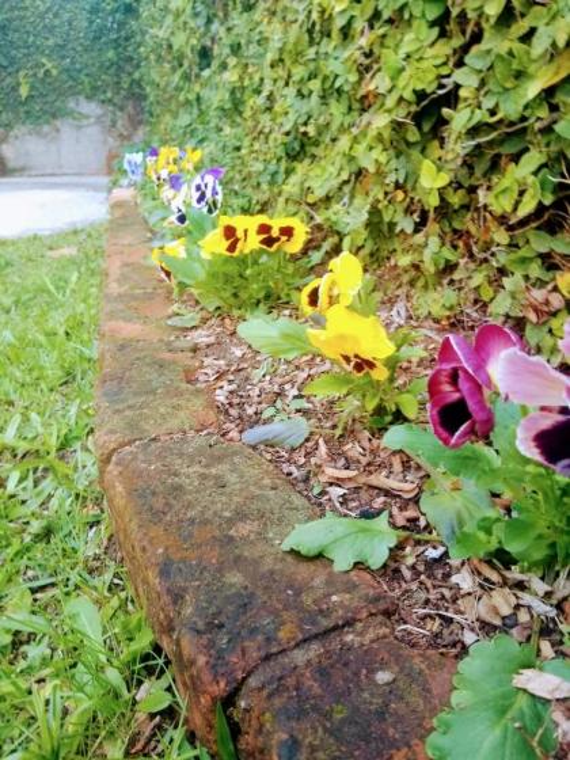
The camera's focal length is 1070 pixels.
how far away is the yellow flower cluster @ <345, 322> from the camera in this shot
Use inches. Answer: I'd say 25.4 in.
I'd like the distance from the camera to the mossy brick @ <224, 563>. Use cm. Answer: Close to 58.8 cm.
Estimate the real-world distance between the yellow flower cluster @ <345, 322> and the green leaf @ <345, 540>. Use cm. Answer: Straight line: 13.5 cm.
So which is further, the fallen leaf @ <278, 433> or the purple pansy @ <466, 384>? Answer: The farther one is the fallen leaf.
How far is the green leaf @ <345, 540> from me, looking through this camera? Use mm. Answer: Maybe 592 mm.
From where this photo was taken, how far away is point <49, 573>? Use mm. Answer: Somewhere near 727 mm.
